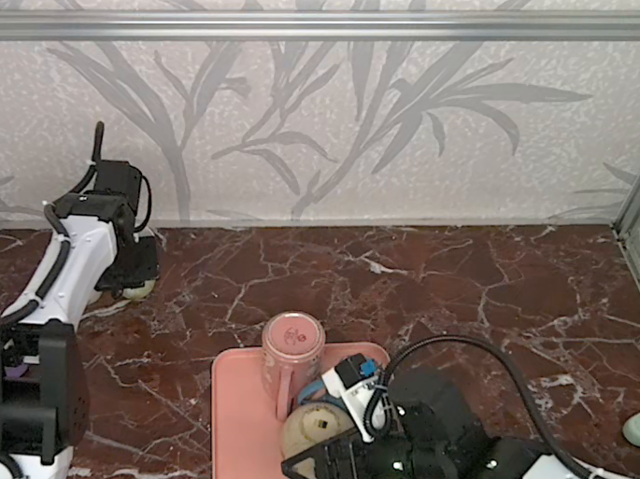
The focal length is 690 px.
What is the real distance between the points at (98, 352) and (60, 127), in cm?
37.5
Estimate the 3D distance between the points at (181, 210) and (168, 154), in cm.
12.6
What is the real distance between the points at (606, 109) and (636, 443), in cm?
52.7
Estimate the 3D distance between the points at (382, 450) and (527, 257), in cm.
61.2
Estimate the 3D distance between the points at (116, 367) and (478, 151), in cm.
70.2
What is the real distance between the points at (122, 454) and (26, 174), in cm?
54.0
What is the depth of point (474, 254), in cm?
120.5
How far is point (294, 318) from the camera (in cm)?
95.9
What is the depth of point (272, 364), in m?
0.941
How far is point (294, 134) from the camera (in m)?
1.138
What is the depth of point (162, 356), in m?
1.068
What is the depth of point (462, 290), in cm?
115.2
